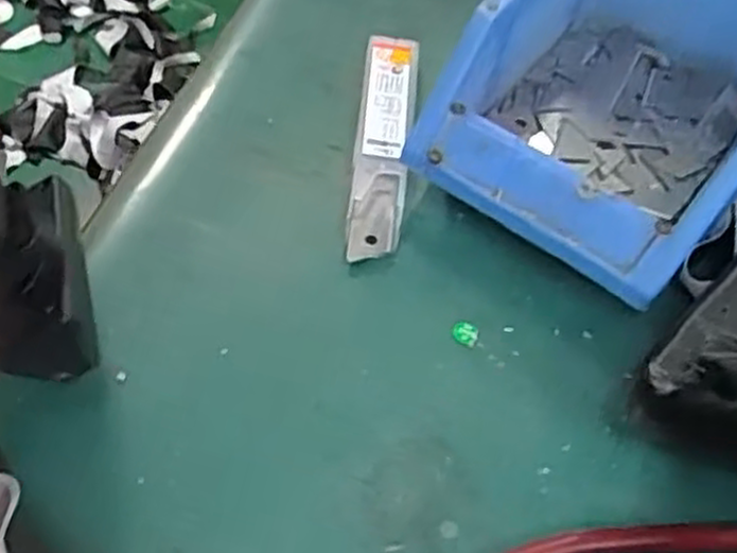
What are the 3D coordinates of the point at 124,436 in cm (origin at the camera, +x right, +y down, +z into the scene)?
(-9.0, 5.9, 29.9)

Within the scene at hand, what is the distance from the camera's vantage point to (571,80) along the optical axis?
0.430 metres

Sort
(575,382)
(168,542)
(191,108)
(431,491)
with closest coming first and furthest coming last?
1. (168,542)
2. (431,491)
3. (575,382)
4. (191,108)

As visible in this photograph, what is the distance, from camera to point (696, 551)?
304 millimetres

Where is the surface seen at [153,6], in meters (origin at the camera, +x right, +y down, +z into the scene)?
(-0.372, -0.464, 1.426)

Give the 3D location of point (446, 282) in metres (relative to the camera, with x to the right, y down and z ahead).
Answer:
(0.032, 0.003, 0.359)

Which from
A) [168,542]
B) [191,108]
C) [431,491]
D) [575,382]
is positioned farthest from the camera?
[191,108]

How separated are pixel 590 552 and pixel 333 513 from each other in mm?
89

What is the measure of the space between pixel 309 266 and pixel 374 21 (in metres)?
0.169

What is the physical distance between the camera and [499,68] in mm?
385

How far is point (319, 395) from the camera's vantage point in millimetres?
323

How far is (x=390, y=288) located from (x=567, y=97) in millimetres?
141

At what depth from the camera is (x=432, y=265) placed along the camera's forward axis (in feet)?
1.200

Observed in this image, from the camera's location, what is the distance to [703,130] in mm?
420

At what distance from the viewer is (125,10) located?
139.9 centimetres

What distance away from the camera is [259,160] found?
0.384m

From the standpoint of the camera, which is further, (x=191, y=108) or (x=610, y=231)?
(x=191, y=108)

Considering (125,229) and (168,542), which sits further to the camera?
(125,229)

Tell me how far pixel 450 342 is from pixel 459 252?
0.151 feet

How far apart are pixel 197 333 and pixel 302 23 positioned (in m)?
0.194

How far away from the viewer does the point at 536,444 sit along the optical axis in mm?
324

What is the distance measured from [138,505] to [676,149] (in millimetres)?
292

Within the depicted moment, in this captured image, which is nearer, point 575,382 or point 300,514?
point 300,514
